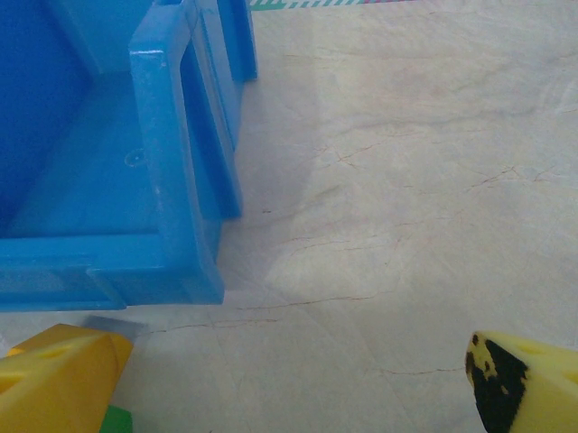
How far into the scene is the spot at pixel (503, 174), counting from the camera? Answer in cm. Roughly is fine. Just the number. 20
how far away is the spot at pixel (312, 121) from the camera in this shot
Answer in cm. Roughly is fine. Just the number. 25
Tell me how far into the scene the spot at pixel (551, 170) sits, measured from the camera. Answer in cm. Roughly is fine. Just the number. 20
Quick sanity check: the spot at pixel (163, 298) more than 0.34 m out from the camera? no
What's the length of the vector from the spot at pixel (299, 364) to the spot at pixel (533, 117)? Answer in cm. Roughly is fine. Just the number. 22
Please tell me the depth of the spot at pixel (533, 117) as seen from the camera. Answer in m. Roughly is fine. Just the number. 0.23
